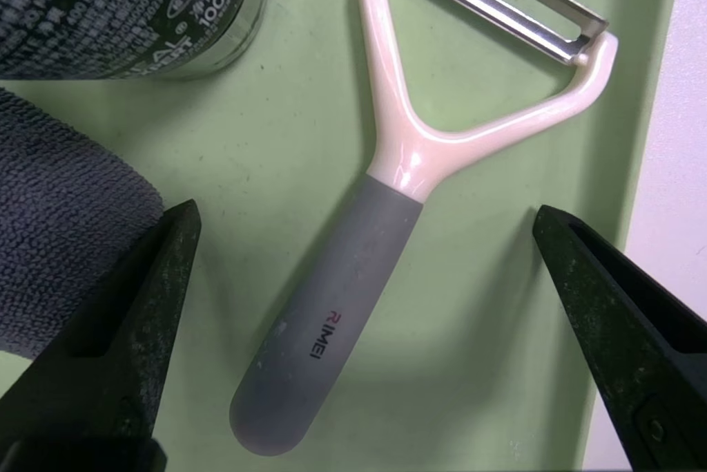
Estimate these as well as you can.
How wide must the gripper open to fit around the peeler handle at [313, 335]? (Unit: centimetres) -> It's about 2.1 centimetres across.
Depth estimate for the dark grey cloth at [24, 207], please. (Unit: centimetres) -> It's about 8.8 centimetres away.
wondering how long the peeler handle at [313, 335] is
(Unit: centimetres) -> Around 8.3 centimetres, longest side.
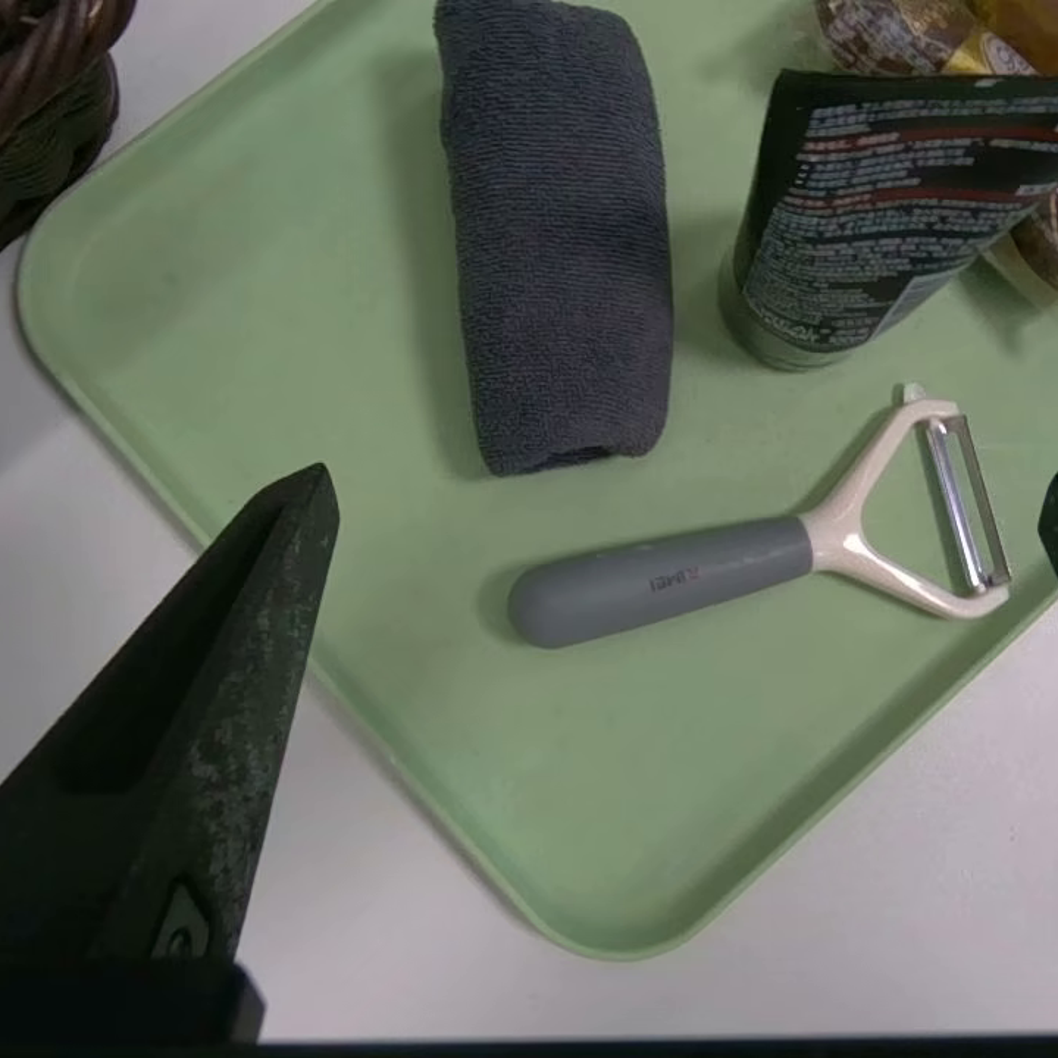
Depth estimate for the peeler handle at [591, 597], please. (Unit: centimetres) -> It's about 25.5 centimetres away.
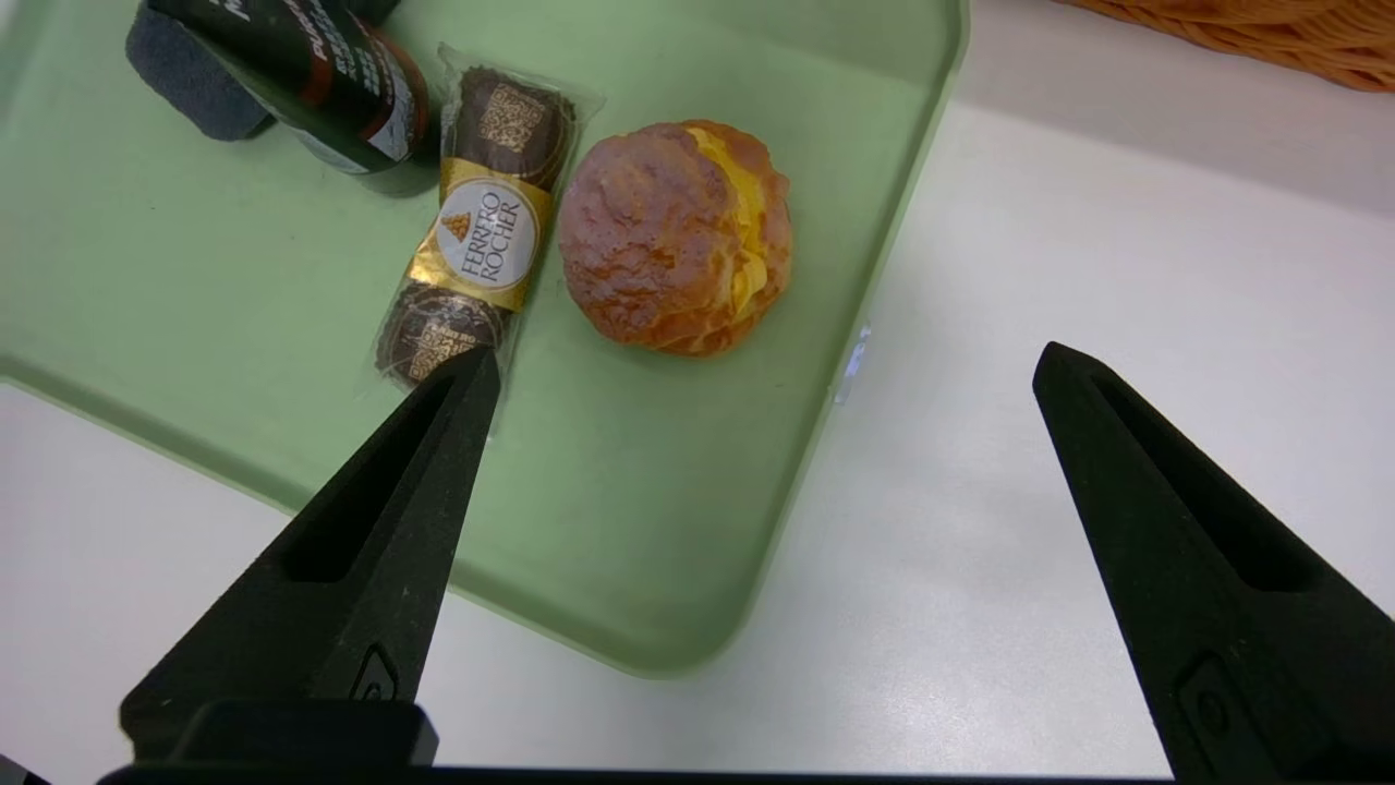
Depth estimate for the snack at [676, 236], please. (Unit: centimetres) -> It's about 20.0 centimetres away.
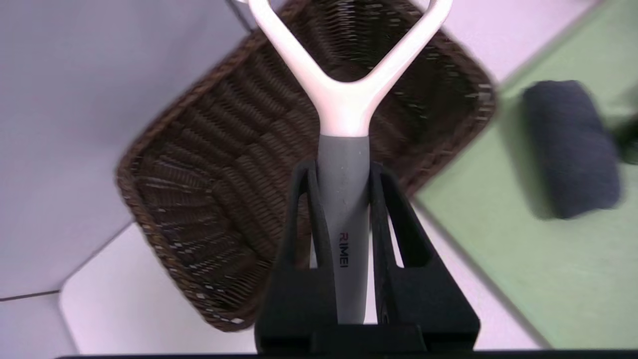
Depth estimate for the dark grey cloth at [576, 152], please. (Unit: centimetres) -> It's about 26.6 centimetres away.
